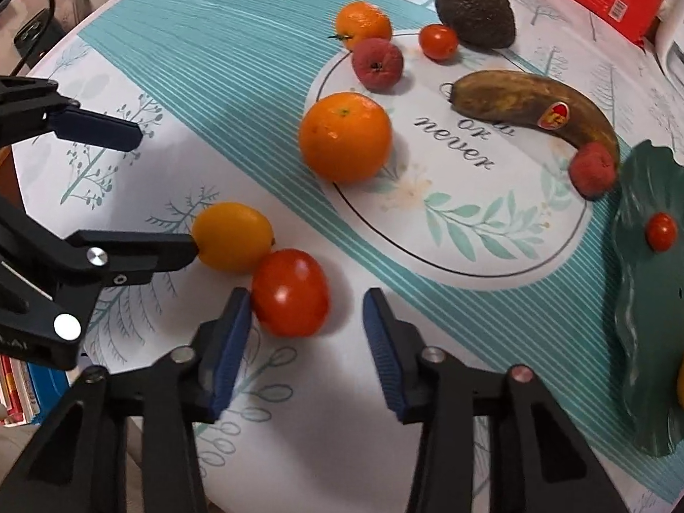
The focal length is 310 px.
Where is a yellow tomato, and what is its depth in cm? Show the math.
Pixel: (232, 237)
Opposite edges: (223, 272), (240, 203)
Apparent span = sqrt((240 - 223)^2 + (272 - 203)^2) = 71 px
Actual span: about 3.1 cm
Depth = focal length * actual span / apparent span = 310 * 3.1 / 71 = 13.5 cm
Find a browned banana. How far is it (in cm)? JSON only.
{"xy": [534, 104], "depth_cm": 14.3}
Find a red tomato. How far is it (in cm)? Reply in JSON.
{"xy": [291, 292], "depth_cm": 11.3}
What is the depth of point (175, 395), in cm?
5.9
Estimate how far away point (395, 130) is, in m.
0.170
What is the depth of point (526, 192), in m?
0.147
